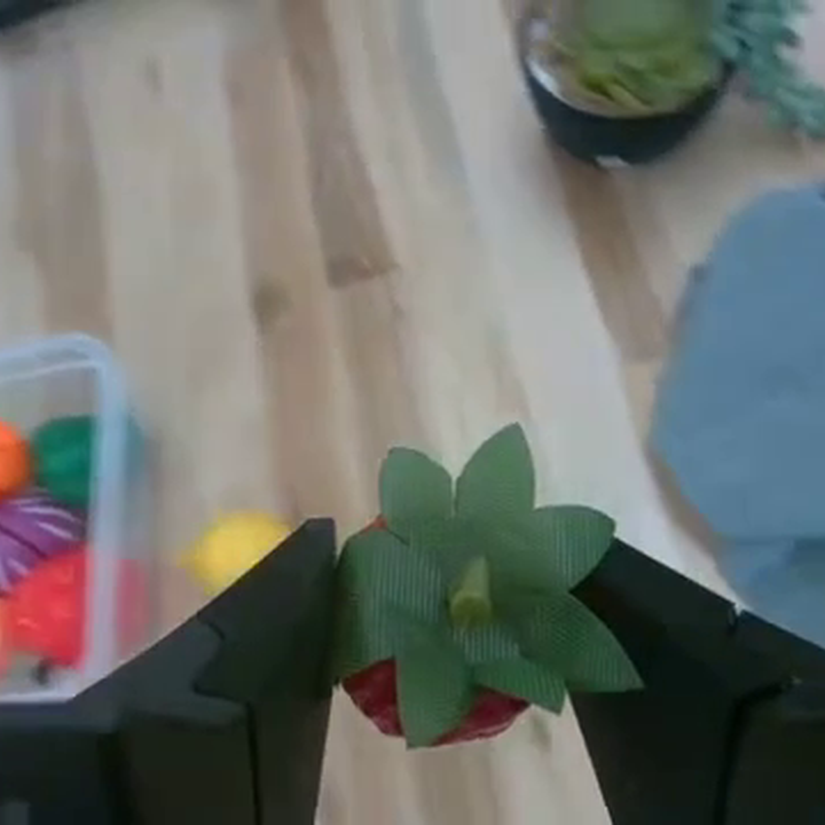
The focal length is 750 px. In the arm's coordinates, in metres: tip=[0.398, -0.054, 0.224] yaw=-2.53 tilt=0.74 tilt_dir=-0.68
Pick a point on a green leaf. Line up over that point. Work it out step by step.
Green leaf: at (514, 677)
Spot straight below the gripper: (443, 544)
Gap right in the image ≈ 0.010 m
Gap up in the image ≈ -0.018 m
Image right, in the arm's axes = (cos(yaw), sin(yaw)) = (cos(-2.53), sin(-2.53)) = (-0.819, -0.574)
Image up, in the arm's axes = (-sin(yaw), cos(yaw)) = (0.574, -0.819)
Move = gap right * image right + gap up * image up = 0.010 * (-0.819, -0.574) + (-0.018) * (0.574, -0.819) = (-0.019, 0.009) m
Target = tip + move = (0.398, -0.054) + (-0.019, 0.009) = (0.379, -0.045) m
Length of the move = sqrt((-0.019)^2 + 0.009^2) = 0.021 m
Lined up already (within 0.02 m)? 0.021 >= 0.02, so no
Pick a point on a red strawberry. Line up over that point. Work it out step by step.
Red strawberry: at (372, 688)
Spot straight below the gripper: (443, 544)
Gap right in the image ≈ -0.007 m
Gap up in the image ≈ -0.020 m
Image right, in the arm's axes = (cos(yaw), sin(yaw)) = (cos(-2.53), sin(-2.53)) = (-0.819, -0.574)
Image up, in the arm's axes = (-sin(yaw), cos(yaw)) = (0.574, -0.819)
Move = gap right * image right + gap up * image up = -0.007 * (-0.819, -0.574) + (-0.020) * (0.574, -0.819) = (-0.006, 0.020) m
Target = tip + move = (0.398, -0.054) + (-0.006, 0.020) = (0.392, -0.034) m
Length of the move = sqrt((-0.006)^2 + 0.020^2) = 0.021 m
Lined up already (within 0.02 m)? 0.021 >= 0.02, so no
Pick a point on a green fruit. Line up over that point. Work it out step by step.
Green fruit: at (65, 436)
Spot straight below the gripper: (443, 544)
Gap right in the image ≈ -0.212 m
Gap up in the image ≈ 0.095 m
Image right, in the arm's axes = (cos(yaw), sin(yaw)) = (cos(-2.53), sin(-2.53)) = (-0.819, -0.574)
Image up, in the arm's axes = (-sin(yaw), cos(yaw)) = (0.574, -0.819)
Move = gap right * image right + gap up * image up = -0.212 * (-0.819, -0.574) + 0.095 * (0.574, -0.819) = (0.228, 0.044) m
Target = tip + move = (0.398, -0.054) + (0.228, 0.044) = (0.626, -0.010) m
Length of the move = sqrt(0.228^2 + 0.044^2) = 0.232 m
Lined up already (within 0.02 m)? 0.232 >= 0.02, so no
